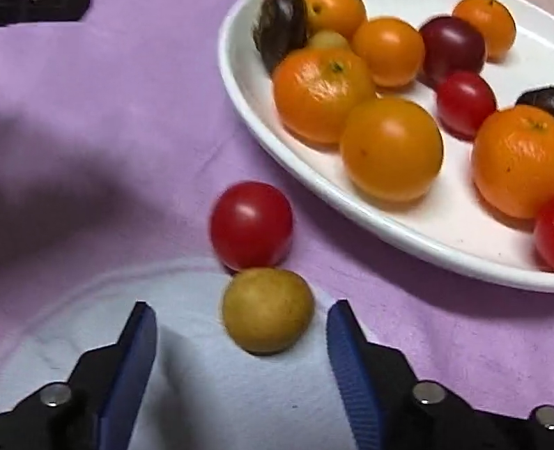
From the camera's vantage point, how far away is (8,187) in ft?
0.574

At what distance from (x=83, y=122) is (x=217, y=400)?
0.155m

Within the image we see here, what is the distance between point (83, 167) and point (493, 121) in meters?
0.178

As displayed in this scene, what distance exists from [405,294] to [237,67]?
0.116 meters

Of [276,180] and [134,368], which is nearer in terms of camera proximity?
[134,368]

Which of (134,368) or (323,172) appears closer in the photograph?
(134,368)

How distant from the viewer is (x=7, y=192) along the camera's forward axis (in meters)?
0.173

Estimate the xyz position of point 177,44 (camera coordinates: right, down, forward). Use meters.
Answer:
(-0.061, -0.112, 0.244)

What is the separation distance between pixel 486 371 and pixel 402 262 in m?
0.052

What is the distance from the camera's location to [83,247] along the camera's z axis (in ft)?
0.516

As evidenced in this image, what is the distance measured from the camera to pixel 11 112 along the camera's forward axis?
0.676 feet

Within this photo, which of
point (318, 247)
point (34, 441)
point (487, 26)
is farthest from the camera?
point (487, 26)

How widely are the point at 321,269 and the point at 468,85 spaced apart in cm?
10.8

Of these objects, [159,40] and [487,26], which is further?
[159,40]

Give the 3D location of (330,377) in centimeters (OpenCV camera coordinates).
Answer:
(1.8, 4.9, 13.0)

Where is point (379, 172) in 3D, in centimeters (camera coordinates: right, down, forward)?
(3.5, -1.8, 14.2)

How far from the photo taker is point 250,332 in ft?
0.405

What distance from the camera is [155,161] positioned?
18.4cm

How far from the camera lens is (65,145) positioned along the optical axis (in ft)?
0.627

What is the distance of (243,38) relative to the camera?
0.643ft

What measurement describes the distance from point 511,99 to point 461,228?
0.111 m

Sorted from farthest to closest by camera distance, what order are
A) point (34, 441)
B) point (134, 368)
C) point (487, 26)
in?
1. point (487, 26)
2. point (134, 368)
3. point (34, 441)

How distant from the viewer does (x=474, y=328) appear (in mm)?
139
